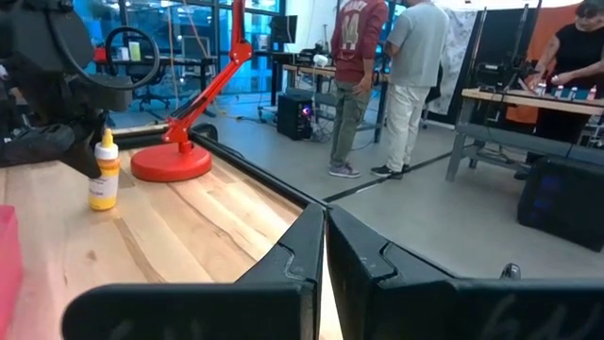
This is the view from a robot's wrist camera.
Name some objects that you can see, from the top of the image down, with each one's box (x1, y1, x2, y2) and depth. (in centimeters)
red desk lamp: [131, 0, 252, 182]; 58.6 cm
black monitor: [270, 16, 297, 43]; 367.2 cm
black computer tower: [277, 94, 313, 141]; 330.0 cm
wooden workbench: [0, 151, 342, 340]; 42.8 cm
black speaker box: [517, 157, 604, 251]; 182.5 cm

